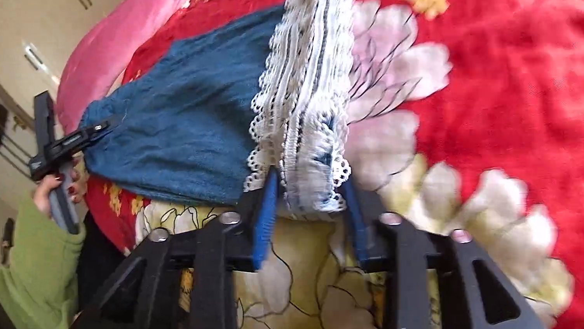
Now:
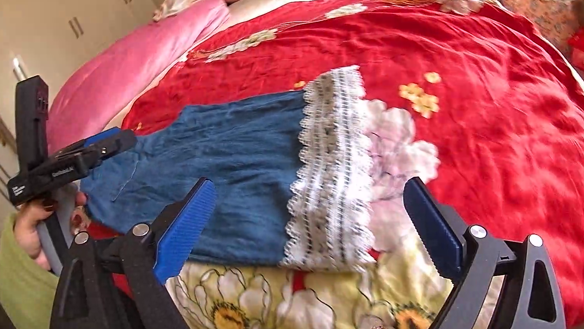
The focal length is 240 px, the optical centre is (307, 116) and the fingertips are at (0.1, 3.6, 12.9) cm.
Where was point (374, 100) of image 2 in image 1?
[367, 1]
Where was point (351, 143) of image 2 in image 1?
[327, 38]
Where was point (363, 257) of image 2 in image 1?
[324, 203]
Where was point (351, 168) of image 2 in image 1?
[322, 69]
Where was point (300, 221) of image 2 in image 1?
[264, 150]
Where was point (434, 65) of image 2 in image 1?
out of view
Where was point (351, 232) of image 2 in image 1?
[308, 164]
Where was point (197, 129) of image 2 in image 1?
[182, 60]
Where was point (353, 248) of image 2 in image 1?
[309, 188]
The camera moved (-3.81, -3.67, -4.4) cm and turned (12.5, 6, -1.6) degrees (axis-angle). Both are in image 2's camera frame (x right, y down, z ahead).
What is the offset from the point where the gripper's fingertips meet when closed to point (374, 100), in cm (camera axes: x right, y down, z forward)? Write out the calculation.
In image 1: (367, 1)
Lens distortion: too large to triangulate
Depth by eye ≈ 24.8 cm
Right of the camera ≈ 7.1 cm
Down from the camera ≈ -1.7 cm
Offset = (right, down, depth) − fingertips = (7.1, -1.7, 24.8) − (0.1, 3.6, 12.9) = (7.0, -5.3, 11.9) cm
Between the fingers? no
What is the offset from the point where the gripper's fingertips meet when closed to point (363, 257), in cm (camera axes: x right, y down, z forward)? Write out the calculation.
In image 1: (324, 203)
Lens distortion: too large to triangulate
Depth by eye ≈ 13.4 cm
Right of the camera ≈ 3.6 cm
Down from the camera ≈ 9.2 cm
Offset = (right, down, depth) − fingertips = (3.6, 9.2, 13.4) − (0.1, 3.6, 12.9) = (3.5, 5.6, 0.5) cm
Between the fingers? no
